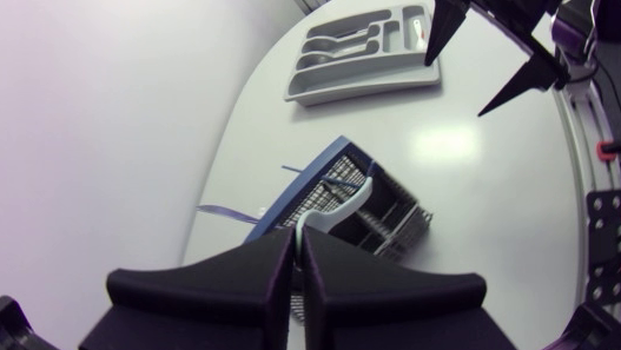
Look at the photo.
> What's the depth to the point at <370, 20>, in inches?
Estimated at 24.7 in.
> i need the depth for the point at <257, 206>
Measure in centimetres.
About 59.9 cm from the camera.
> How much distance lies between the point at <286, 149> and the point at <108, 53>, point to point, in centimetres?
roughly 54.3 cm
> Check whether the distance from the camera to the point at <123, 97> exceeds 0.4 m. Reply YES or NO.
YES
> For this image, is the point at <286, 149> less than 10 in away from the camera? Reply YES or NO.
NO
